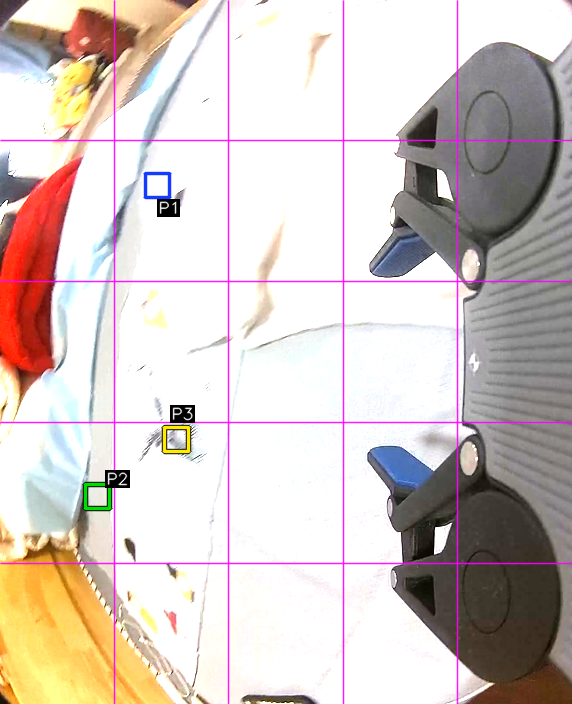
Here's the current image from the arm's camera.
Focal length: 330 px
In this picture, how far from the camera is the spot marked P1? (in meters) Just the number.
0.52
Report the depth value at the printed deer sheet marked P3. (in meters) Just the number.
0.39
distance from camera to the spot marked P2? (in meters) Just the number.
0.61
